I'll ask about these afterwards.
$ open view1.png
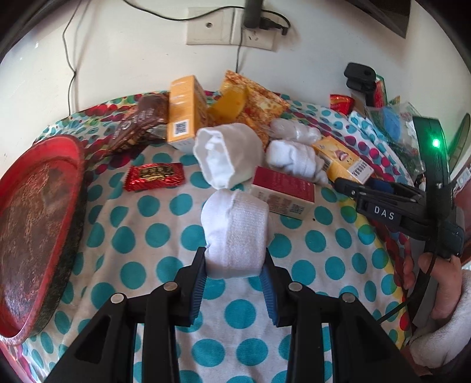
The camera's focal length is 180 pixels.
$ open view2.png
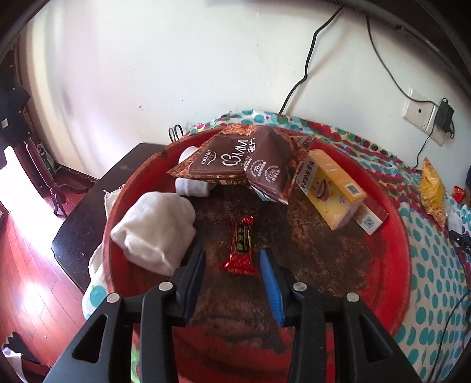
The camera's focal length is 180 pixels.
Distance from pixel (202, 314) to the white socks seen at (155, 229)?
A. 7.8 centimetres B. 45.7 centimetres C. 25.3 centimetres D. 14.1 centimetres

A.

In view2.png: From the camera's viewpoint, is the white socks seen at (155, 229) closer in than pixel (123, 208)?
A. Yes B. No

A.

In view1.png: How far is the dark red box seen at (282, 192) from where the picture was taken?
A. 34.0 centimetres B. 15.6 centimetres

B.

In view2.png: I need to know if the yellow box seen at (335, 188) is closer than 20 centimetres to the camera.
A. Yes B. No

A.

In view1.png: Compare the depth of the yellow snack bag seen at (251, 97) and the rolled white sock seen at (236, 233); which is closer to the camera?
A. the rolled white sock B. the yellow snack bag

A.

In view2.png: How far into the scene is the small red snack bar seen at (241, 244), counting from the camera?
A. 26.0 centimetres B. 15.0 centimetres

B.

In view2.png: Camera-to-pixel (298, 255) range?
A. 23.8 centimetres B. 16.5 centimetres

B.

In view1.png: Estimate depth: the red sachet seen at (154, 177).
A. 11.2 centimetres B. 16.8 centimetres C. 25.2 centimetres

B.

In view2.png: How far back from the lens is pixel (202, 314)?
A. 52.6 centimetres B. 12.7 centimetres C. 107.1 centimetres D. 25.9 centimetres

B.

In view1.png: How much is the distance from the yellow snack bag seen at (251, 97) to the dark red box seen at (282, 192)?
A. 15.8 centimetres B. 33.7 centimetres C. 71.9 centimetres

A.

